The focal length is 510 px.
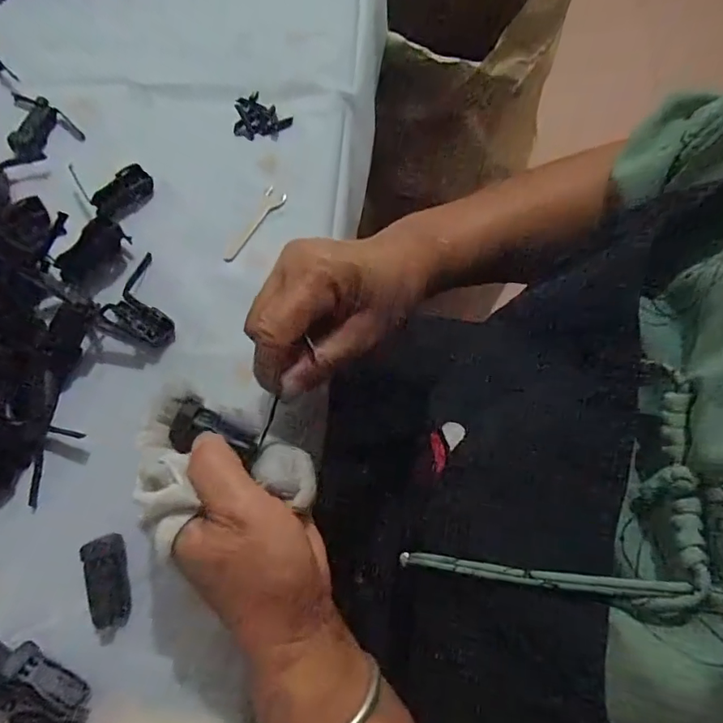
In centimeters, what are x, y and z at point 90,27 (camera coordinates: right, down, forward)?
(-24.7, -30.5, 46.3)

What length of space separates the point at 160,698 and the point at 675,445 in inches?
11.16

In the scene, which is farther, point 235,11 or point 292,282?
point 235,11

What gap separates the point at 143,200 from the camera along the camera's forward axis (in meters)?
0.383

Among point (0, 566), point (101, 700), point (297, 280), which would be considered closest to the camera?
point (297, 280)

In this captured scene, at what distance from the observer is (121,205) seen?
0.379 metres

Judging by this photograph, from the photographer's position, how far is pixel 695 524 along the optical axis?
16.9 cm

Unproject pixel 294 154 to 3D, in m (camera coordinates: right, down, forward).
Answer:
(-0.053, -0.163, 0.399)

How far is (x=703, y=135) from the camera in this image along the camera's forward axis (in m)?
0.257

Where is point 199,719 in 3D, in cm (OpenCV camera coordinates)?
(-8.7, 19.2, 27.3)

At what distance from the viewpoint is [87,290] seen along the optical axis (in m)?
0.360

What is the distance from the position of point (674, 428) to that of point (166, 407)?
229 mm

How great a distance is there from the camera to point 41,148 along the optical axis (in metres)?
0.399

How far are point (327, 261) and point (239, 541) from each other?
0.133 metres

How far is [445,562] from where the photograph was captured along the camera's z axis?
21.4 cm

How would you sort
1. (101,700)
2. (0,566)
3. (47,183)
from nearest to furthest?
(101,700) < (0,566) < (47,183)

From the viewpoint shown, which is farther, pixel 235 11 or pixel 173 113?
pixel 235 11

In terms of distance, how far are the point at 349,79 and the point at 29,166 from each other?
264 mm

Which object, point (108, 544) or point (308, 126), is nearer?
point (108, 544)

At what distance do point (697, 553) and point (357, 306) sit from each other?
170 mm

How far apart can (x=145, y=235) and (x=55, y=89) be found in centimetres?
17.9

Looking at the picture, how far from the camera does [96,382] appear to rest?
0.343 m

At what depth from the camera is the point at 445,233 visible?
11.56 inches
